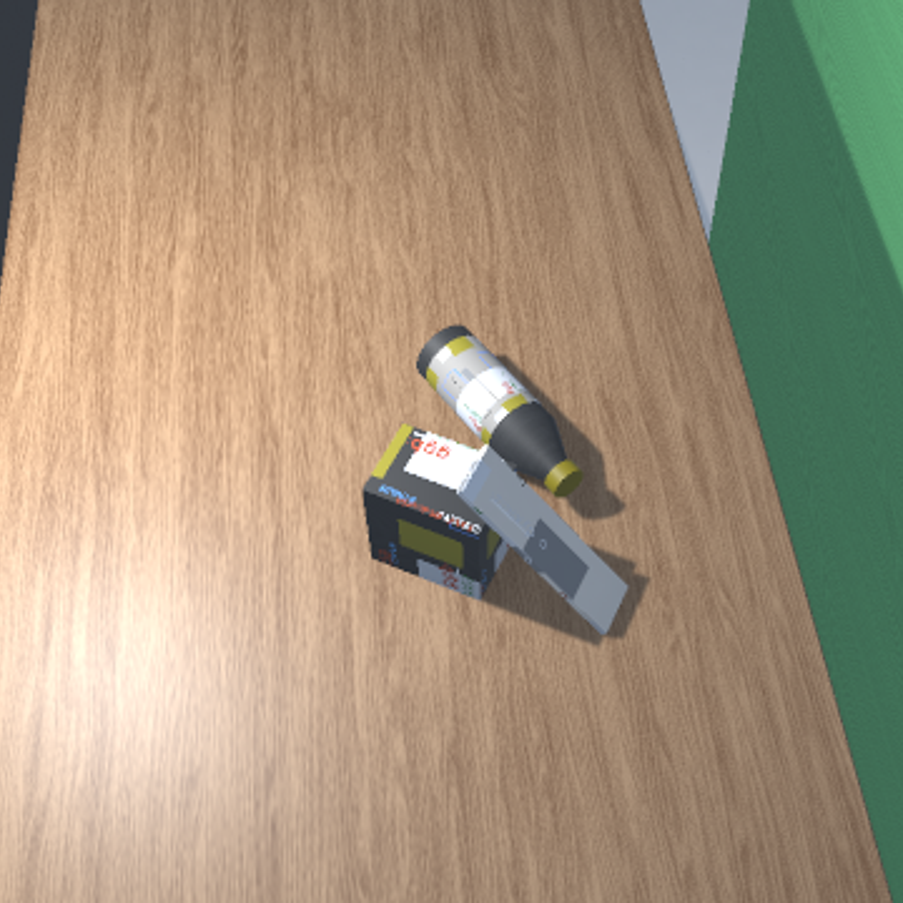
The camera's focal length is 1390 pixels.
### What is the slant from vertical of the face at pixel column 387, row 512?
1 degree

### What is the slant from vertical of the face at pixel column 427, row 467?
90 degrees

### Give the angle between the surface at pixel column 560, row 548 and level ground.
45 degrees

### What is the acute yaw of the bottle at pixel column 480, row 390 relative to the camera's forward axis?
33 degrees

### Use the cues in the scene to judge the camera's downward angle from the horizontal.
54 degrees

